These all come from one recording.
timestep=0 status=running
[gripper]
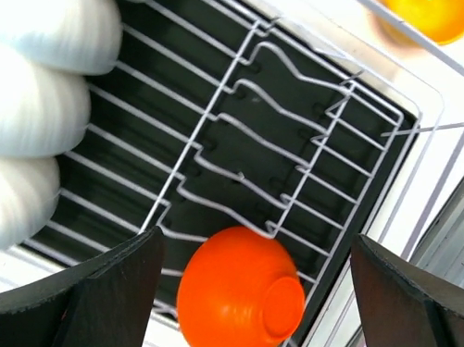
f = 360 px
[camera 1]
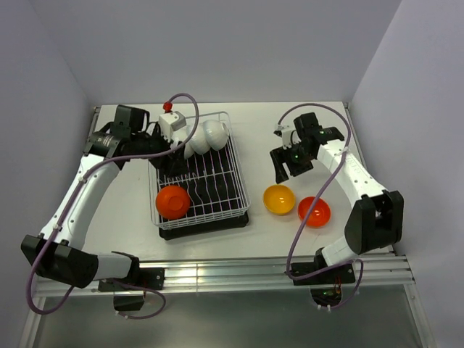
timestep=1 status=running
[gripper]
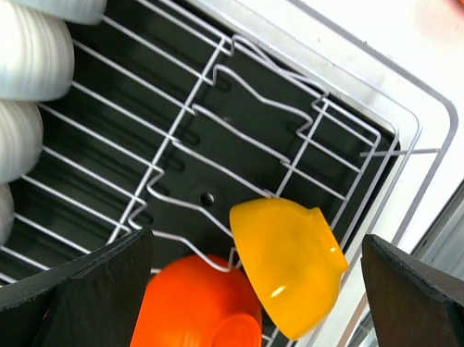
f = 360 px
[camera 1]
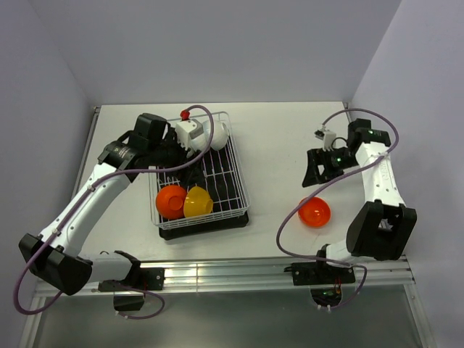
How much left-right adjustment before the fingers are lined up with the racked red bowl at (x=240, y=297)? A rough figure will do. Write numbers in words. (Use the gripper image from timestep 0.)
Sixteen millimetres left.
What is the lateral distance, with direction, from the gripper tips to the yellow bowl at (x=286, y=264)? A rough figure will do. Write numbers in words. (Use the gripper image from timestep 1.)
Sixteen millimetres right.
